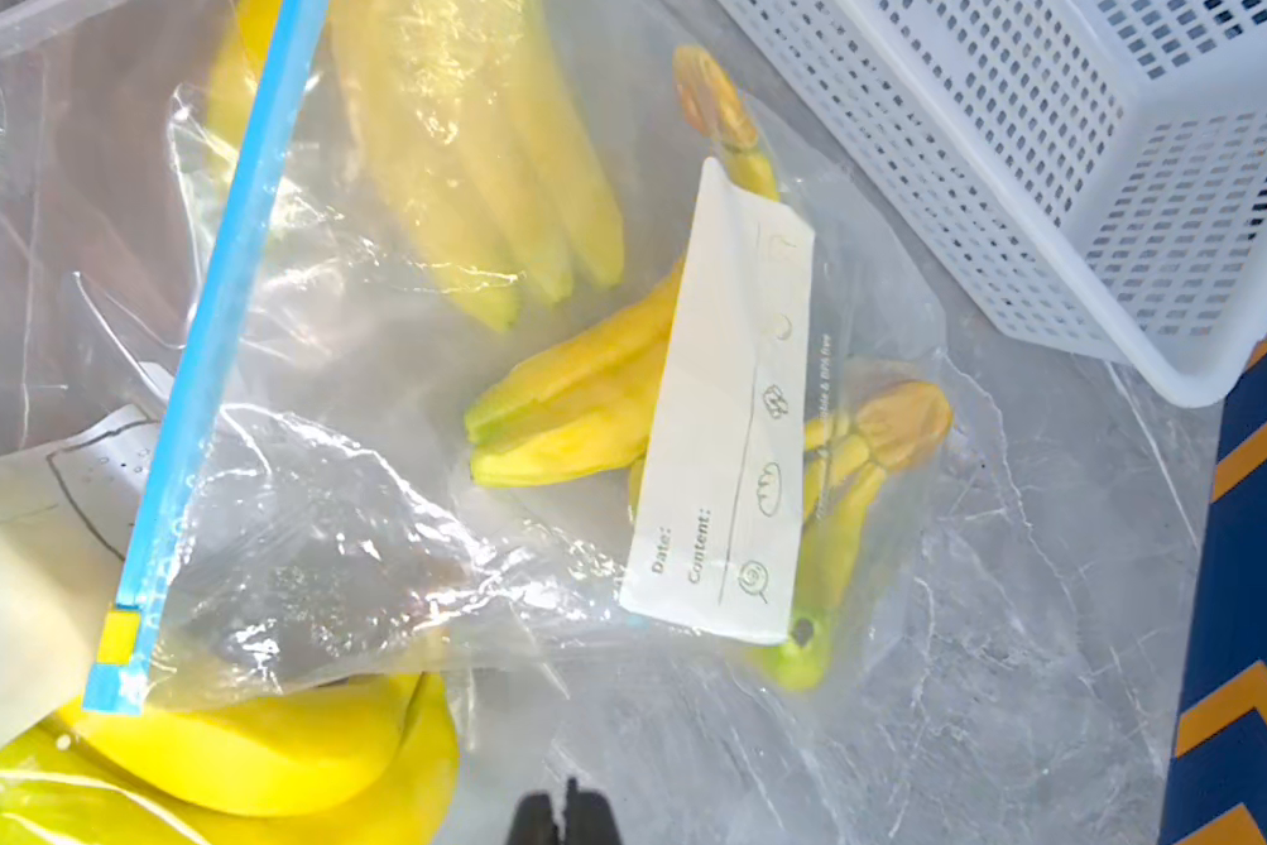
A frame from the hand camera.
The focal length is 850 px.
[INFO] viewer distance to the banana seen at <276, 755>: 25.5 cm
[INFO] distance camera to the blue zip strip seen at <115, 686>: 23.4 cm
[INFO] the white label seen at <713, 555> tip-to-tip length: 13.9 cm
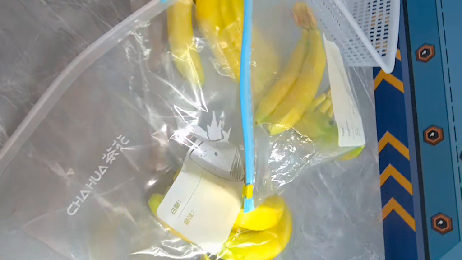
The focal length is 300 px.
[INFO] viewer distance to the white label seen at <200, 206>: 28.7 cm
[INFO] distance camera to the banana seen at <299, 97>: 39.0 cm
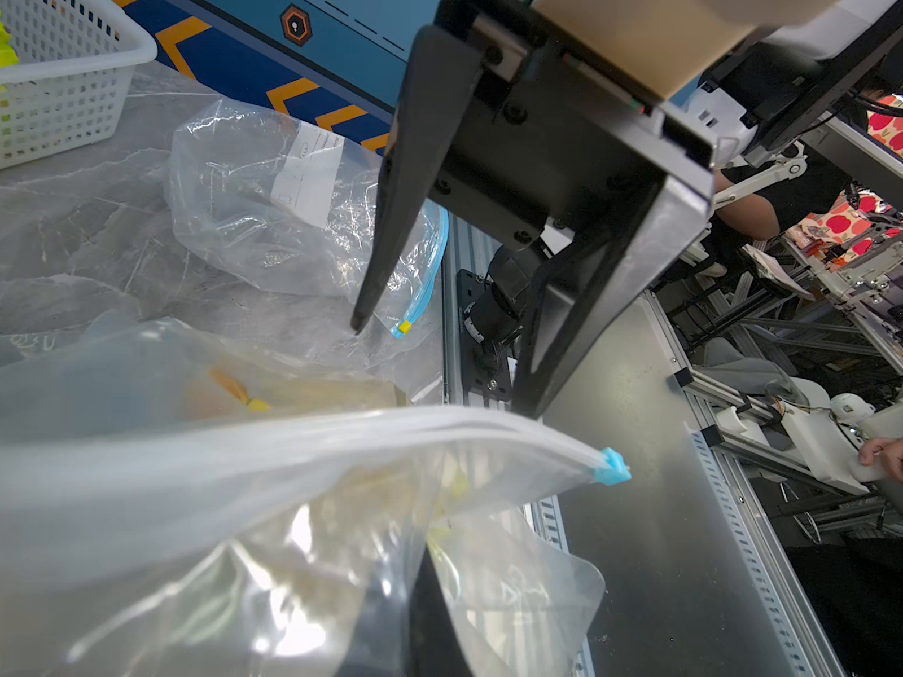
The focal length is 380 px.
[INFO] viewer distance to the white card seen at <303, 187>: 36.4 cm
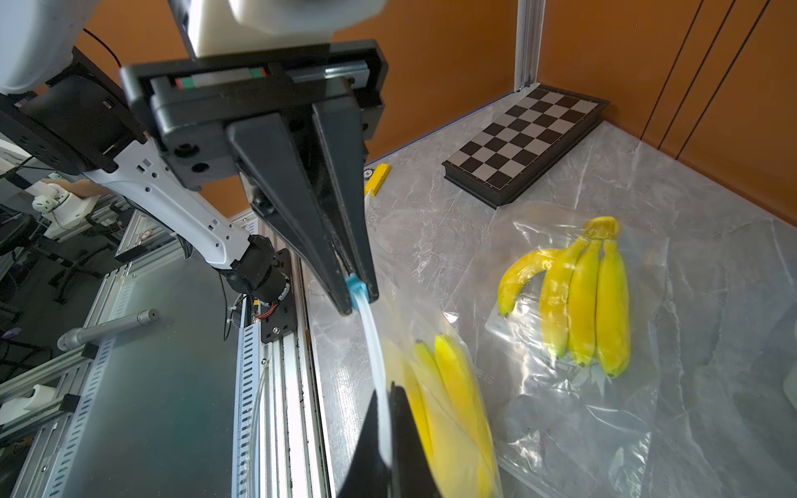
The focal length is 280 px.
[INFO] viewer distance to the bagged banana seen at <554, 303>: 38.9 cm
